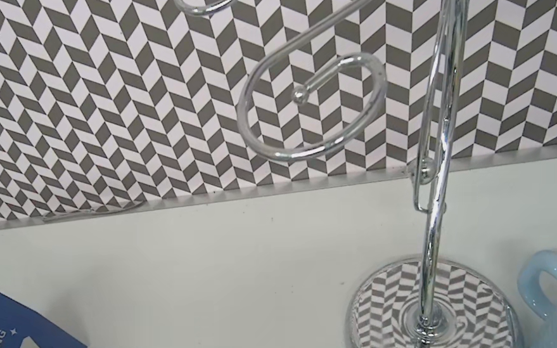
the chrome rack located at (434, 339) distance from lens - 39.1cm.
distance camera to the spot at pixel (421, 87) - 50.0cm.
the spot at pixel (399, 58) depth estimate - 48.1cm.
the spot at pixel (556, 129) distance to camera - 53.5cm.
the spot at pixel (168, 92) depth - 50.2cm.
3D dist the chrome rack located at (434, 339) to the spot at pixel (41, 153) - 51.7cm.
